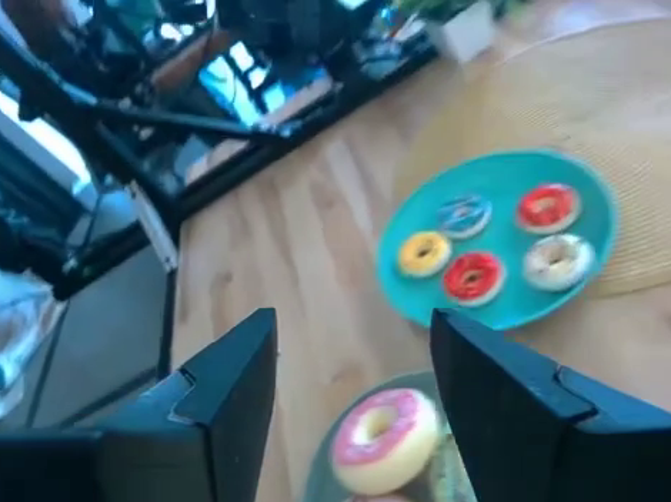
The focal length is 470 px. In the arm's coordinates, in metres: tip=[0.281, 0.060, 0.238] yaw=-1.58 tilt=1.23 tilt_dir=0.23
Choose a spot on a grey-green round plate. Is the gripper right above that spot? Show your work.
Grey-green round plate: pixel (319, 491)
Going straight down, the gripper lands: below the picture
Error right in the picture ≈ -0.166 m
Error up in the picture ≈ 0.061 m
Picture right, in the arm's axes = (cos(yaw), sin(yaw)) = (cos(-1.58), sin(-1.58)) = (-0.009, -1.000)
Picture up, in the arm's axes = (-sin(yaw), cos(yaw)) = (1.000, -0.009)
Move = error right · picture right + error up · picture up = -0.166 · (-0.009, -1.000) + 0.061 · (1.000, -0.009) = (0.062, 0.165) m
Goal = tip + move = (0.281, 0.060) + (0.062, 0.165) = (0.343, 0.225) m
Distance to move = √(0.062² + 0.165²) = 0.176 m
Lined up (within 0.02 m)? 0.176 ≥ 0.02, so no
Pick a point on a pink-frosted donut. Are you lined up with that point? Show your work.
Pink-frosted donut: pixel (386, 439)
Going straight down, the gripper lands: below the picture
Error right in the picture ≈ -0.089 m
Error up in the picture ≈ 0.068 m
Picture right, in the arm's axes = (cos(yaw), sin(yaw)) = (cos(-1.58), sin(-1.58)) = (-0.009, -1.000)
Picture up, in the arm's axes = (-sin(yaw), cos(yaw)) = (1.000, -0.009)
Move = error right · picture right + error up · picture up = -0.089 · (-0.009, -1.000) + 0.068 · (1.000, -0.009) = (0.069, 0.088) m
Goal = tip + move = (0.281, 0.060) + (0.069, 0.088) = (0.350, 0.148) m
Distance to move = √(0.069² + 0.088²) = 0.112 m
Lined up (within 0.02 m)? 0.112 ≥ 0.02, so no
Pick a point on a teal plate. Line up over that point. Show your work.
Teal plate: pixel (500, 176)
Going straight down, the gripper lands: below the picture
Error right in the picture ≈ 0.042 m
Error up in the picture ≈ 0.308 m
Picture right, in the arm's axes = (cos(yaw), sin(yaw)) = (cos(-1.58), sin(-1.58)) = (-0.009, -1.000)
Picture up, in the arm's axes = (-sin(yaw), cos(yaw)) = (1.000, -0.009)
Move = error right · picture right + error up · picture up = 0.042 · (-0.009, -1.000) + 0.308 · (1.000, -0.009) = (0.308, -0.045) m
Goal = tip + move = (0.281, 0.060) + (0.308, -0.045) = (0.589, 0.015) m
Distance to move = √(0.308² + (-0.045)²) = 0.311 m
Lined up before moving (within 0.02 m)? 0.311 ≥ 0.02, so no
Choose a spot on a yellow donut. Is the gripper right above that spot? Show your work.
Yellow donut: pixel (424, 254)
Going straight down, the gripper lands: below the picture
Error right in the picture ≈ -0.046 m
Error up in the picture ≈ 0.247 m
Picture right, in the arm's axes = (cos(yaw), sin(yaw)) = (cos(-1.58), sin(-1.58)) = (-0.009, -1.000)
Picture up, in the arm's axes = (-sin(yaw), cos(yaw)) = (1.000, -0.009)
Move = error right · picture right + error up · picture up = -0.046 · (-0.009, -1.000) + 0.247 · (1.000, -0.009) = (0.247, 0.044) m
Goal = tip + move = (0.281, 0.060) + (0.247, 0.044) = (0.528, 0.104) m
Distance to move = √(0.247² + 0.044²) = 0.251 m
Lined up (within 0.02 m)? 0.251 ≥ 0.02, so no
